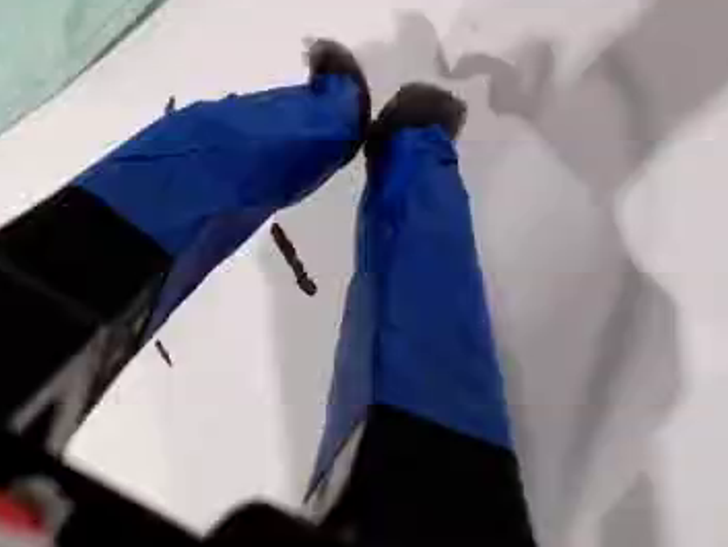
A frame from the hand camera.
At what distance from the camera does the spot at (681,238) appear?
15.0 centimeters
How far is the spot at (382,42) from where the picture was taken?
16.8 centimeters
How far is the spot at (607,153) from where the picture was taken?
15.3 centimeters
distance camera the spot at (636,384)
16.0 centimeters
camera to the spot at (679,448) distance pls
15.8 centimeters
